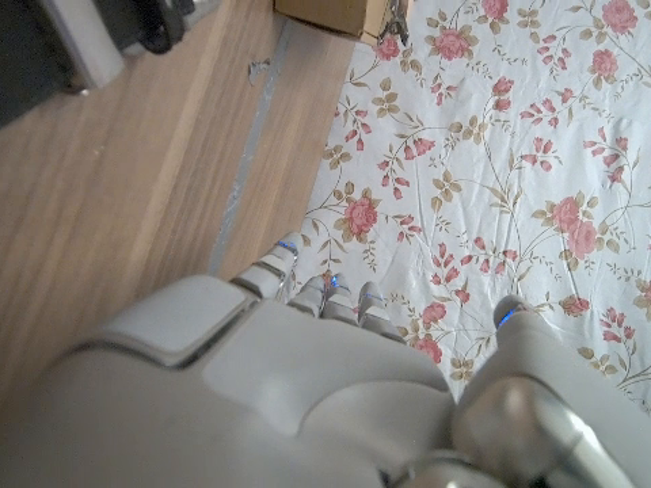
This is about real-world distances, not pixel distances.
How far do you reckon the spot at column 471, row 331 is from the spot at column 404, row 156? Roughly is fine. 30 cm.
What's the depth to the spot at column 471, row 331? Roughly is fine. 49 cm.
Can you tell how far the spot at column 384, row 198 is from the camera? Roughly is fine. 52 cm.
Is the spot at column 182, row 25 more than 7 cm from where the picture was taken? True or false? True.
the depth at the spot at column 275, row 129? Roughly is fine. 30 cm.
